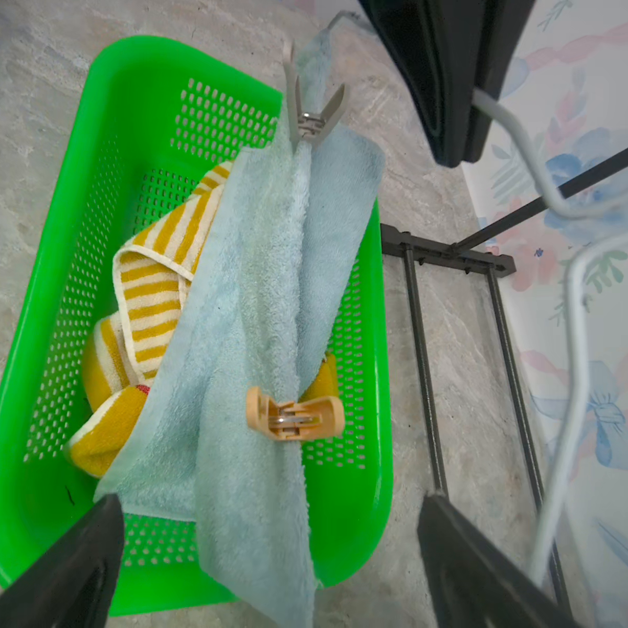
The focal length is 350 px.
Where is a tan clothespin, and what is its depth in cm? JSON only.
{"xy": [314, 419], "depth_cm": 13.8}
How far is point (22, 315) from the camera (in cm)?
19.1
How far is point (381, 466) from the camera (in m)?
0.28
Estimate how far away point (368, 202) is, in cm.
30.5
